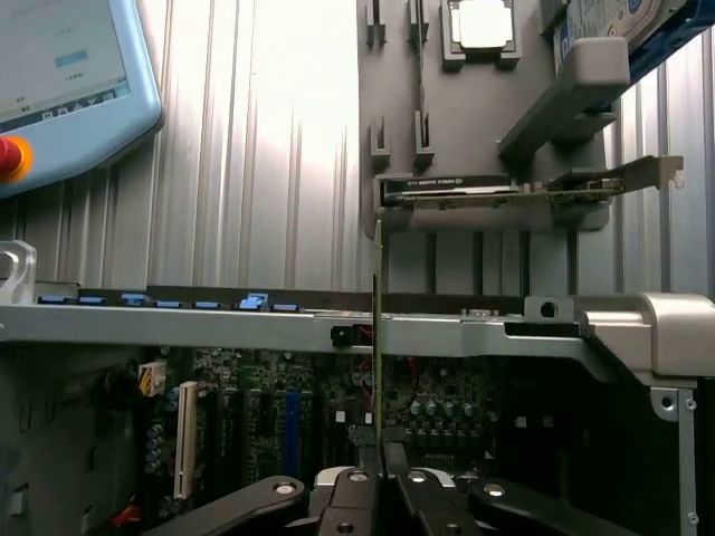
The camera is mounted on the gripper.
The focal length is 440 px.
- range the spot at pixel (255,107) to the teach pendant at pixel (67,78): 15 cm
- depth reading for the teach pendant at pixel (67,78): 35 cm
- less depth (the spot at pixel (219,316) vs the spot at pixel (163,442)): The spot at pixel (219,316)
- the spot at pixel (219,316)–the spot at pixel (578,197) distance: 25 cm
